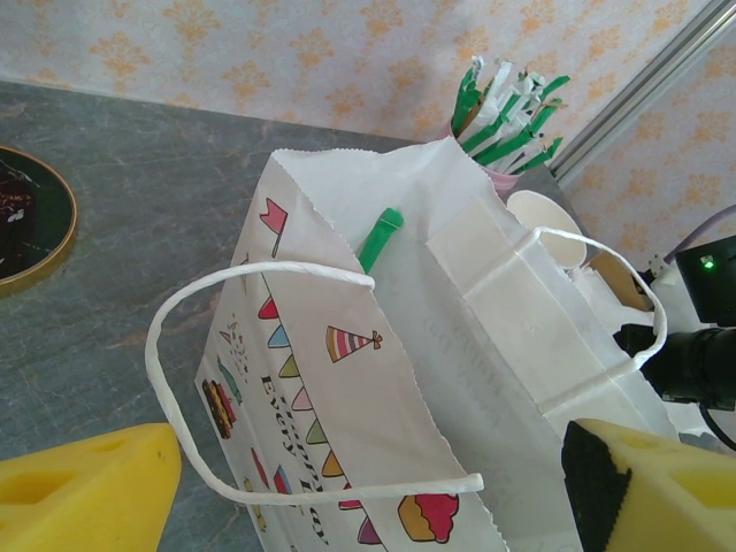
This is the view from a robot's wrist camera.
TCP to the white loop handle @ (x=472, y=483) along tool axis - 1.2in
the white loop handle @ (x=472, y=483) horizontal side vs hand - Right
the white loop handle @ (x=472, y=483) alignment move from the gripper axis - Right: 1.3in, down: 1.9in
